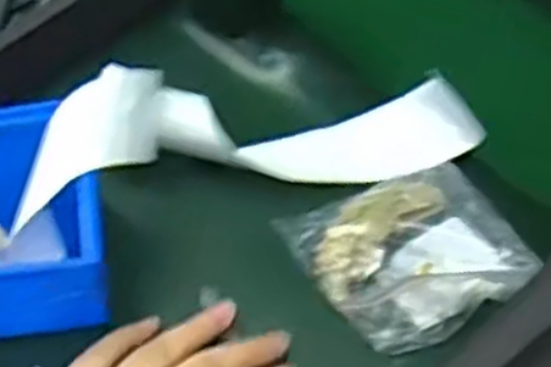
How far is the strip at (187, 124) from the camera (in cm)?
51.1
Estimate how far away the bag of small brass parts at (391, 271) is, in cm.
49.1
